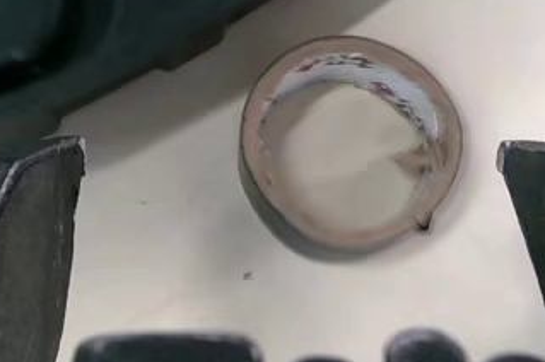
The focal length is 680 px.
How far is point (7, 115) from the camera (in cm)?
13.2
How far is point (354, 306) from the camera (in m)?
0.14
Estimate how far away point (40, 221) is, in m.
0.08
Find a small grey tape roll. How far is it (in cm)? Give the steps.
Location: (366, 65)
Edge pixels: (240, 147), (462, 147)
Span in pixels = 462 - 240 = 222 px
Real span ~ 5.0 cm
Depth = focal length * real span / span in pixels = 680 * 5.0 / 222 = 15.3 cm
